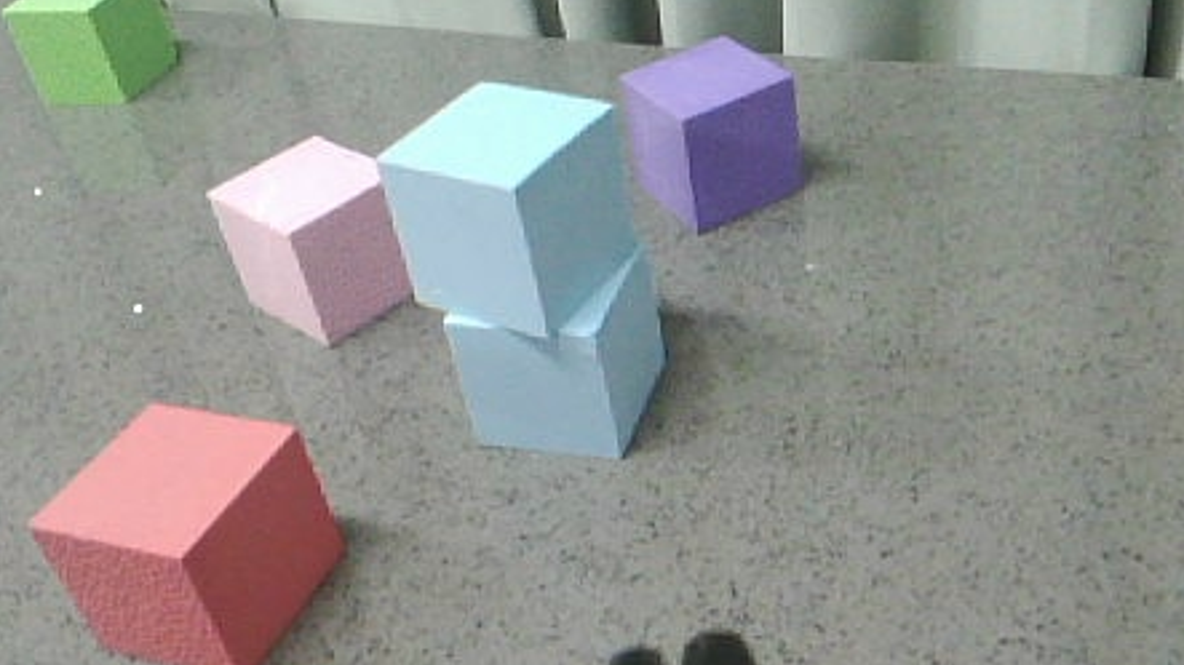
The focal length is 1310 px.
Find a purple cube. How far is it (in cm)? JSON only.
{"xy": [714, 132], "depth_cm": 58.4}
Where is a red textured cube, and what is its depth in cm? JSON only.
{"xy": [191, 540], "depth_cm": 40.0}
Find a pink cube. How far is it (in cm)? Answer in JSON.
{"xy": [306, 220], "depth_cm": 54.3}
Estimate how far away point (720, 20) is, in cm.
78.2
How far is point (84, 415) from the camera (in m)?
0.558
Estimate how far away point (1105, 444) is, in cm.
47.0
